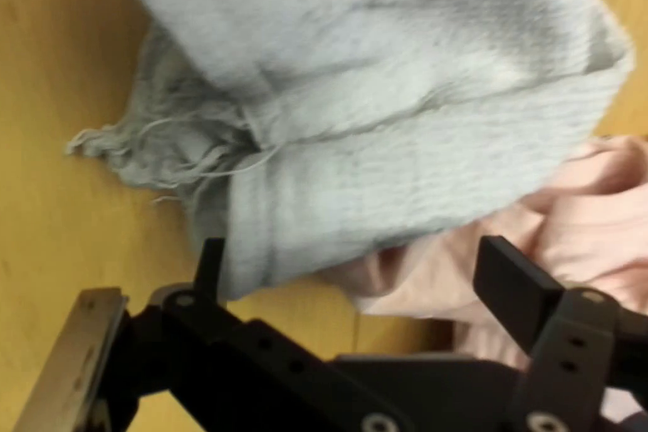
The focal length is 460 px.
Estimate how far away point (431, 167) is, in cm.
16.7
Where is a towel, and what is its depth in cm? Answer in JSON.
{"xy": [356, 110], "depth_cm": 16.5}
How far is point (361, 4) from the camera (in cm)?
15.9
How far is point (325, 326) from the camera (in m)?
0.310
